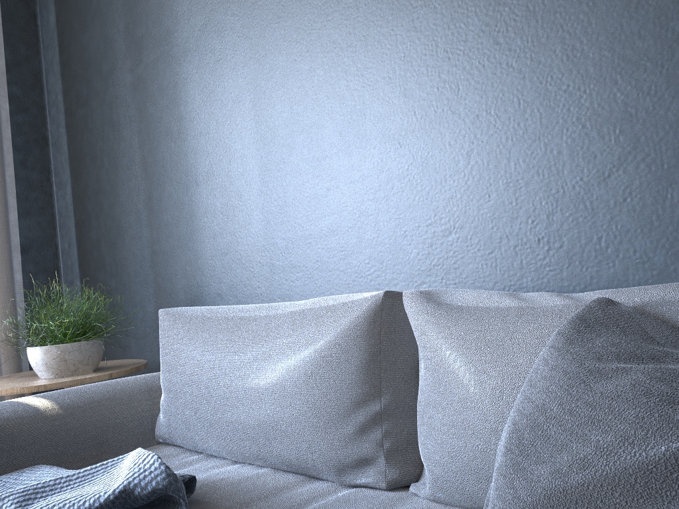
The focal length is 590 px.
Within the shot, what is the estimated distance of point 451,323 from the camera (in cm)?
99

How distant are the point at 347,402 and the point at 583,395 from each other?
606 millimetres

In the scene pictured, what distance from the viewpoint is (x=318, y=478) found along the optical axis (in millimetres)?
1246

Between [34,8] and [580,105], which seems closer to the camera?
[580,105]

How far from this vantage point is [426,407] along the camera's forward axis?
3.36ft

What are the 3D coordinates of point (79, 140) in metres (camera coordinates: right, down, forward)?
(-1.19, -0.57, 2.70)

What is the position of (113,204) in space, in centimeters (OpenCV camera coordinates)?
(-97, -25, 251)

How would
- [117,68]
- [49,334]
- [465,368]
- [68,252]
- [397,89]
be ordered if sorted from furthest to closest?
[68,252]
[117,68]
[49,334]
[397,89]
[465,368]

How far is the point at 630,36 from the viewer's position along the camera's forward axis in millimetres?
1099

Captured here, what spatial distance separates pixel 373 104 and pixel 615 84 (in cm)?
60

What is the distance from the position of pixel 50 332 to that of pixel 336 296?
1.16m

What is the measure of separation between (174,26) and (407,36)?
1.07 meters

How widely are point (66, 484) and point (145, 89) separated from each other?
1.60 m

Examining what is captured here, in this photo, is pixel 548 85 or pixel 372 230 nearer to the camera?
pixel 548 85

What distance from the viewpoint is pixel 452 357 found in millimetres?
947

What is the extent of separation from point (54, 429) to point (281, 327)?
70 cm

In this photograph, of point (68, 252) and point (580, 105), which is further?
point (68, 252)

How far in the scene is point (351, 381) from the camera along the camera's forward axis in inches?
45.4

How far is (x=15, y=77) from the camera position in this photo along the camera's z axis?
2836 millimetres

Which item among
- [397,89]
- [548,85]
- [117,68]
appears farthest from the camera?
[117,68]

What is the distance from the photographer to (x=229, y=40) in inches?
75.3

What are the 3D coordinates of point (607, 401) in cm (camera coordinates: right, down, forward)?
(26, 14, 57)

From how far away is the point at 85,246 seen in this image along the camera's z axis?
8.90 feet
